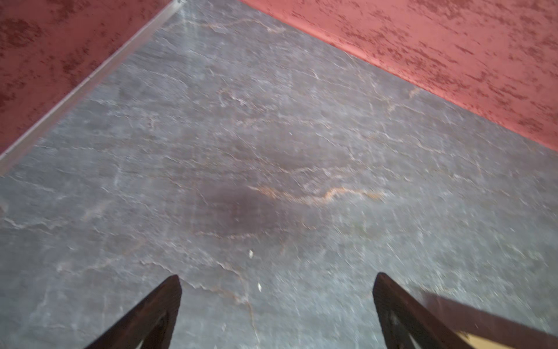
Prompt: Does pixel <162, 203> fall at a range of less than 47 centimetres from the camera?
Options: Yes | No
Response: Yes

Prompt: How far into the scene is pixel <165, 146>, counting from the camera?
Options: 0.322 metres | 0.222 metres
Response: 0.222 metres

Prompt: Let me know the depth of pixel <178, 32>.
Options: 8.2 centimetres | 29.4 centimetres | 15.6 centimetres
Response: 29.4 centimetres

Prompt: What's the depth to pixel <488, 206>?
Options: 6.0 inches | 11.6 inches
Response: 11.6 inches

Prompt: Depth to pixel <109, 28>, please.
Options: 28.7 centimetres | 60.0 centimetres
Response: 28.7 centimetres

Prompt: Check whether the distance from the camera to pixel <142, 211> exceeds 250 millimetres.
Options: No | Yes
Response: No

